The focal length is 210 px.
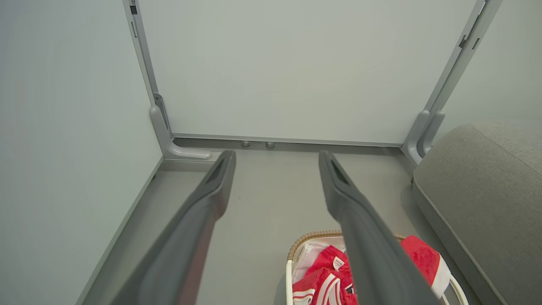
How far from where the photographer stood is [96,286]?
45.8 cm

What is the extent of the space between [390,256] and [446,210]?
24.55 inches

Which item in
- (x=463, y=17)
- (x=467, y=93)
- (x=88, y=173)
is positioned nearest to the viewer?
(x=88, y=173)

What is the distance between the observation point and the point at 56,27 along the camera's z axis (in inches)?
11.33

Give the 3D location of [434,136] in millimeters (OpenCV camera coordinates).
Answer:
(672, -102, 838)

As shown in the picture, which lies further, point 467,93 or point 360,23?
point 467,93

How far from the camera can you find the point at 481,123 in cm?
50.5

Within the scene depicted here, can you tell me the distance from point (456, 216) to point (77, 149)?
0.831m

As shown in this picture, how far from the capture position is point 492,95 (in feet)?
2.410

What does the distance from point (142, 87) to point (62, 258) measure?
43.8cm

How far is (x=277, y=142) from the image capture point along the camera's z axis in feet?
3.041

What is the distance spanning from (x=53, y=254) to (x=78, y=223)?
0.064 m

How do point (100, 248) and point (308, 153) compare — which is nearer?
point (100, 248)

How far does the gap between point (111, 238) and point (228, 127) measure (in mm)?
509

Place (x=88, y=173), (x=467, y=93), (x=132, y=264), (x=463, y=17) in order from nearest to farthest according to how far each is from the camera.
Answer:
(x=88, y=173)
(x=132, y=264)
(x=463, y=17)
(x=467, y=93)

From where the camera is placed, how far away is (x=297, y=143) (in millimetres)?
950

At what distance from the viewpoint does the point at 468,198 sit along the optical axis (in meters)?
0.463

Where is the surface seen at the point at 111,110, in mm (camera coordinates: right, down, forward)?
(-354, -110, 435)

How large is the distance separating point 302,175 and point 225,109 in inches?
15.19

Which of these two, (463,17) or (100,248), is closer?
(100,248)

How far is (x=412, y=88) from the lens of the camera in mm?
719

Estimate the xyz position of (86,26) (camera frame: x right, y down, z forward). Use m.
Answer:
(-0.339, -0.246, 0.347)

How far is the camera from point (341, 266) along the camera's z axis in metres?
0.429
